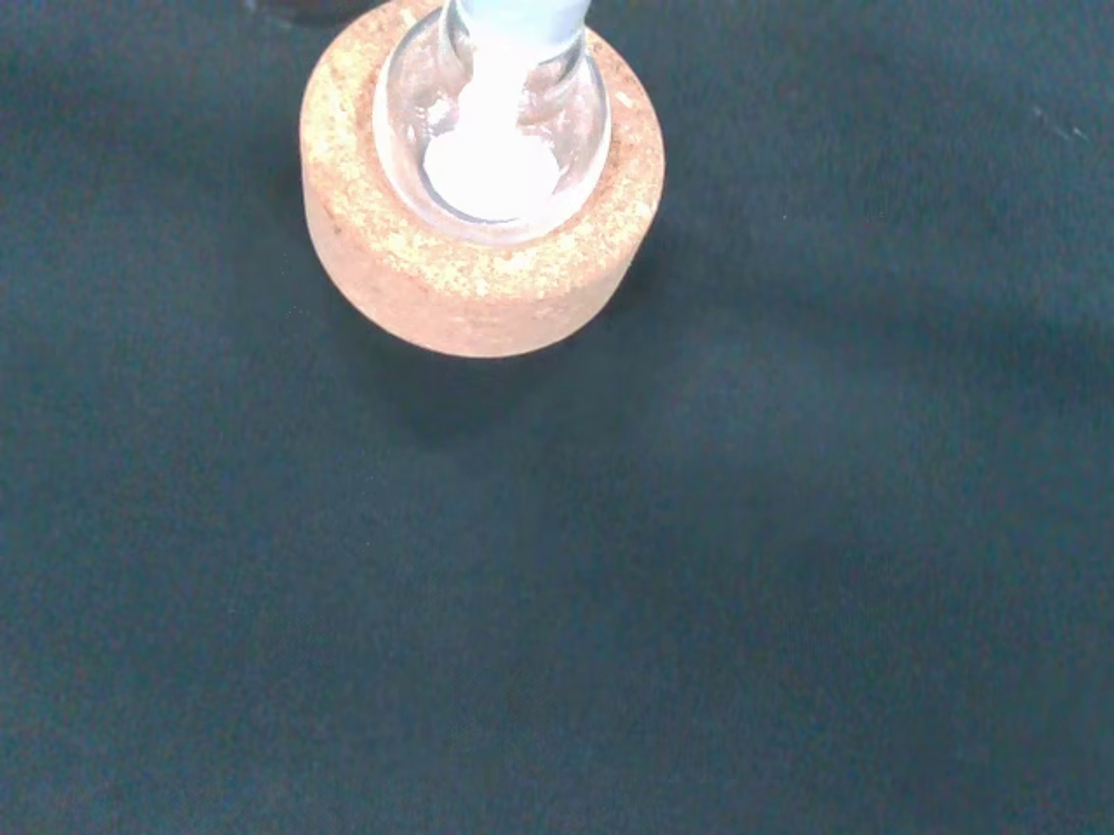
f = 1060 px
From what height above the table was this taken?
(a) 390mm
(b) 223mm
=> (b) 223mm
